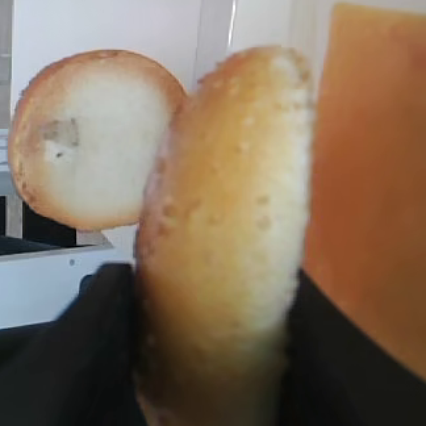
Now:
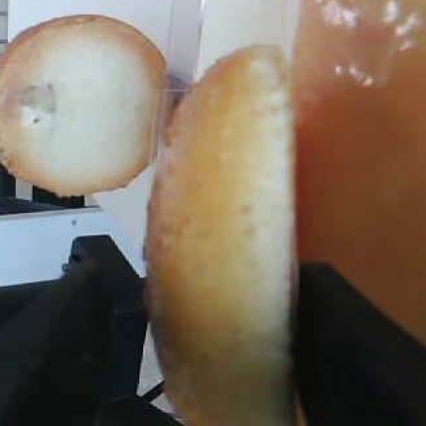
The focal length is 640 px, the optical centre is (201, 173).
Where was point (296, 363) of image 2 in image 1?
on the gripper
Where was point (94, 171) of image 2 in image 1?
[113, 205]
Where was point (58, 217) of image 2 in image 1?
[56, 257]
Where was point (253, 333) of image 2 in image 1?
moved
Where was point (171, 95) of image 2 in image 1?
hidden
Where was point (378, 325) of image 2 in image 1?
on the gripper
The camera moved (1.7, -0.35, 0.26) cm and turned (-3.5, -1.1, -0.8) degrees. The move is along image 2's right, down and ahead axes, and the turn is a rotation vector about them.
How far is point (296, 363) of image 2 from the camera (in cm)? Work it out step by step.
Match in image 1: it moves with the camera, so can't triangulate
Estimated depth ≈ 11.5 cm
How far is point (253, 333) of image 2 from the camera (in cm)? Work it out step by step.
Match in image 1: it moved, so can't triangulate
Estimated depth ≈ 10.6 cm
